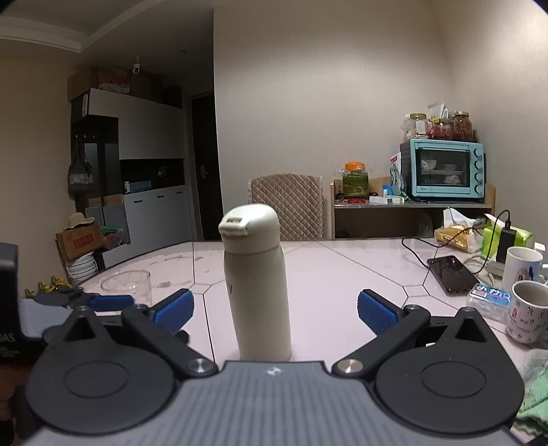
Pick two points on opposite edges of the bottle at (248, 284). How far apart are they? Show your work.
Actual size ~ 6.4 cm
Edge pixels: (226, 287), (286, 280)
Size in the image = sqrt((286 - 226)**2 + (287 - 280)**2) = 60 px
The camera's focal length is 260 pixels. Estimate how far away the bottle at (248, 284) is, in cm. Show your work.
Distance = focal length * actual size / size in the image = 260 * 6.4 / 60 = 27.7 cm
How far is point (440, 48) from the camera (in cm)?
107.5
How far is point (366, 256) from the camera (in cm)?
62.3
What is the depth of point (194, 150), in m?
3.226
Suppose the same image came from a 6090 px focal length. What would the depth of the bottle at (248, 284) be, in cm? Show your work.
Distance = focal length * actual size / size in the image = 6090 * 6.4 / 60 = 649.6 cm
